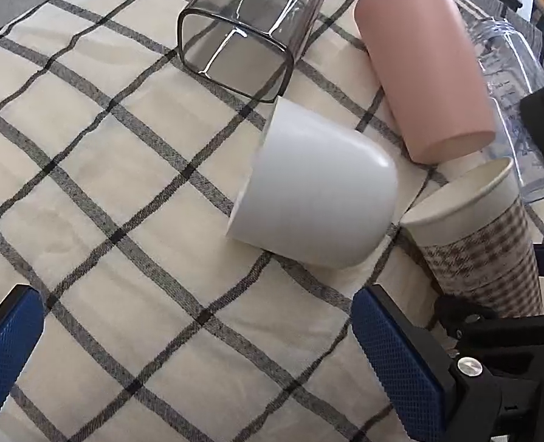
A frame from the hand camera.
Ranking the spot at pixel column 120, row 149 and the spot at pixel column 476, row 306 by depth, the farther comes out as the spot at pixel column 120, row 149.
The segment joining the spot at pixel column 466, row 169 and the spot at pixel column 102, row 93 has a length of 246 mm.
Along the optical axis, the spot at pixel column 466, row 169 is offset behind the spot at pixel column 102, row 93 by 39 mm.
Seen from the camera, the spot at pixel column 498, row 300 lies at a depth of 160 mm.
